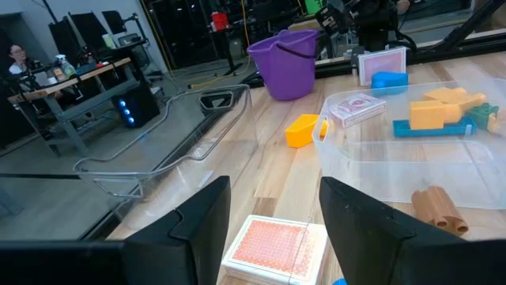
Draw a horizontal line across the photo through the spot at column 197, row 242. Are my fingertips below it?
No.

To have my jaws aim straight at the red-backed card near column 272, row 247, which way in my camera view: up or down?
That's a move down.

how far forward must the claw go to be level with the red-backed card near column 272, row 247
106 mm from the fingertips.

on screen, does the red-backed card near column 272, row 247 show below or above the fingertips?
In the camera image, the red-backed card near column 272, row 247 is below the fingertips.

